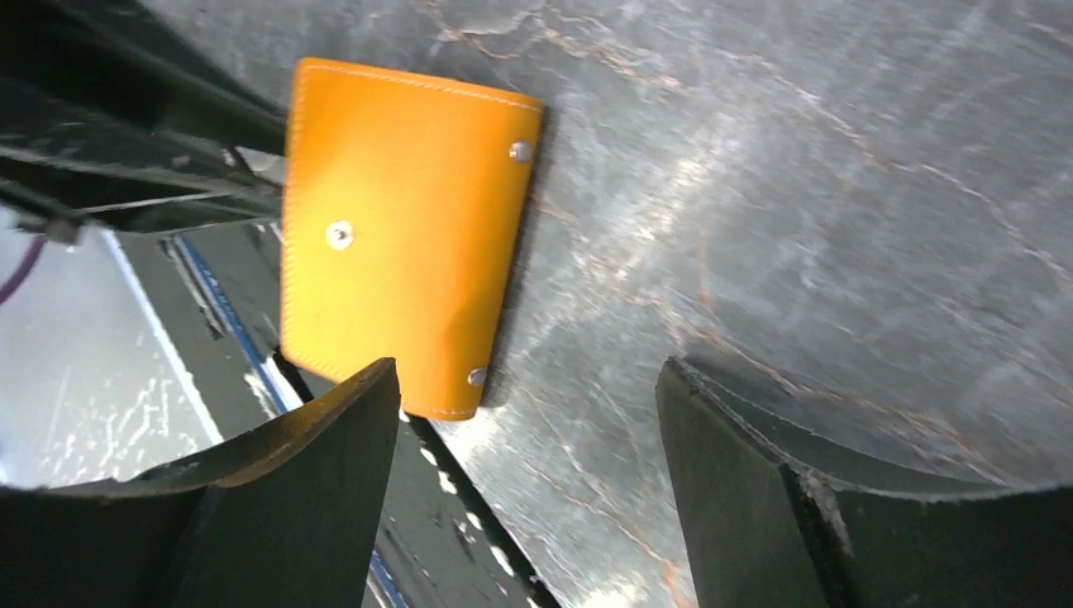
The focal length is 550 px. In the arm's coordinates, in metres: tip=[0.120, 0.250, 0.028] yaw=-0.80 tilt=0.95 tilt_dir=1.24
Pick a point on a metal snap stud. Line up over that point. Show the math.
Metal snap stud: at (341, 231)
Going straight down, the gripper lands at: (571, 354)
Offset right in the picture ≈ -0.068 m
Offset up in the picture ≈ 0.039 m
Picture right, in the arm's axes = (cos(yaw), sin(yaw)) = (cos(-0.80), sin(-0.80)) = (0.697, -0.717)
Picture up, in the arm's axes = (-sin(yaw), cos(yaw)) = (0.717, 0.697)
Move = offset right × picture right + offset up × picture up = -0.068 × (0.697, -0.717) + 0.039 × (0.717, 0.697) = (-0.019, 0.076) m
New position = tip + move = (0.120, 0.250) + (-0.019, 0.076) = (0.101, 0.326) m
Length of the move = √((-0.019)² + 0.076²) = 0.078 m
Lined up before moving (within 0.02 m)? 0.078 ≥ 0.02, so no
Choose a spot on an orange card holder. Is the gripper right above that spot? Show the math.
Orange card holder: at (411, 145)
Going straight down, the gripper lands at: (571, 354)
Offset right in the picture ≈ -0.041 m
Offset up in the picture ≈ 0.063 m
Picture right, in the arm's axes = (cos(yaw), sin(yaw)) = (cos(-0.80), sin(-0.80)) = (0.697, -0.717)
Picture up, in the arm's axes = (-sin(yaw), cos(yaw)) = (0.717, 0.697)
Move = offset right × picture right + offset up × picture up = -0.041 × (0.697, -0.717) + 0.063 × (0.717, 0.697) = (0.017, 0.073) m
New position = tip + move = (0.120, 0.250) + (0.017, 0.073) = (0.137, 0.323) m
Length of the move = √(0.017² + 0.073²) = 0.075 m
Lined up (within 0.02 m)? 0.075 ≥ 0.02, so no
